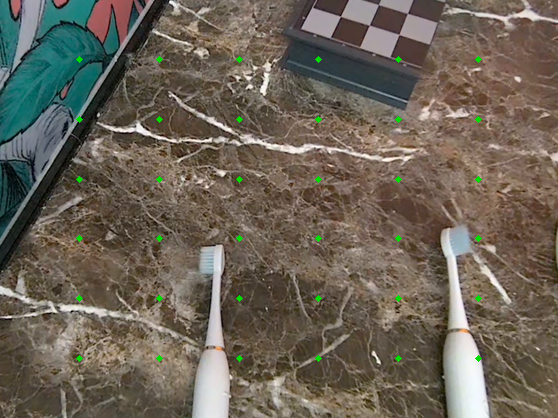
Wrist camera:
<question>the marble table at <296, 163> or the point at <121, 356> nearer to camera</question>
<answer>The point at <121, 356></answer>
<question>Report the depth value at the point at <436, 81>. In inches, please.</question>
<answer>18.2 in</answer>
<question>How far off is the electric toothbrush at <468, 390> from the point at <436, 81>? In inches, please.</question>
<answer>10.6 in</answer>
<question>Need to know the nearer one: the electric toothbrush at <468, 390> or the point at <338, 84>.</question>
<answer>The electric toothbrush at <468, 390></answer>
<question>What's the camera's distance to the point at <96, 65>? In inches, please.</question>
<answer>19.4 in</answer>
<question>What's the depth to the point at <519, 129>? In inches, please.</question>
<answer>17.4 in</answer>
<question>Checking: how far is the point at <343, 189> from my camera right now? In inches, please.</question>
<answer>15.8 in</answer>
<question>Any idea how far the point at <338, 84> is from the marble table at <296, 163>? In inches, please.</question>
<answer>3.5 in</answer>
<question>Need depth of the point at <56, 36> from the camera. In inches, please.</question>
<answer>16.3 in</answer>
